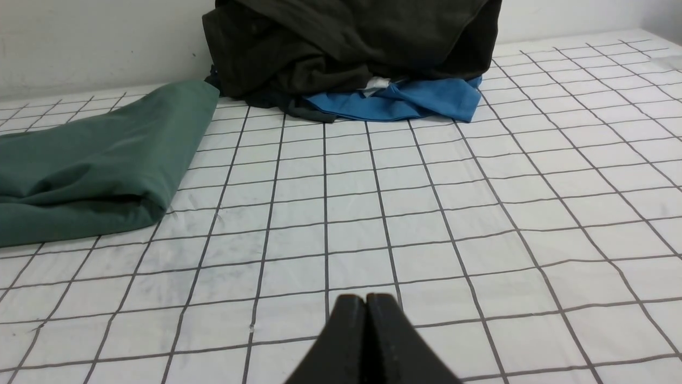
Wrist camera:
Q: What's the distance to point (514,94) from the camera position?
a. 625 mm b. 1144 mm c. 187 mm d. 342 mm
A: a.
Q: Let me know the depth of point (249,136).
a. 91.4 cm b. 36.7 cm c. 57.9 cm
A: c.
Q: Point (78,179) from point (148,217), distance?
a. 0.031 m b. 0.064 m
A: b.
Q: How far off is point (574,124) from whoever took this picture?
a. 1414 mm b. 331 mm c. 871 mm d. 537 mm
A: d.
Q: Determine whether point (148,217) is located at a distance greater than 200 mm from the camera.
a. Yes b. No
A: a.
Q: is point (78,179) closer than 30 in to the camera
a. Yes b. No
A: a.
